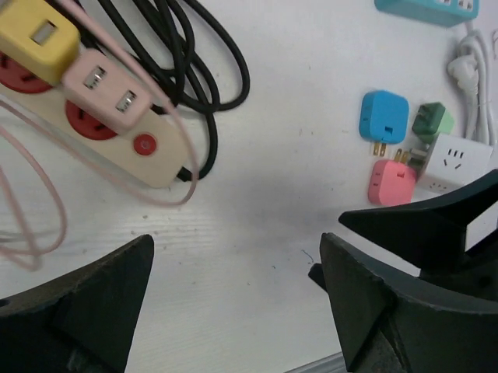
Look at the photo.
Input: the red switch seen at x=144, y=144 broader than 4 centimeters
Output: no
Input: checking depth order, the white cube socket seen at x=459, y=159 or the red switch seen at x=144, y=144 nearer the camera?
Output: the red switch
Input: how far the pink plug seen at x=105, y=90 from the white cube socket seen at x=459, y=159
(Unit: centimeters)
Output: 37.1 centimeters
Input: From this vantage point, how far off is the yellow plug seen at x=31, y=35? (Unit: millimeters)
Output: 137 millimeters
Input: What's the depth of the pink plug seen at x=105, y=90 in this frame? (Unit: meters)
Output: 0.154 meters
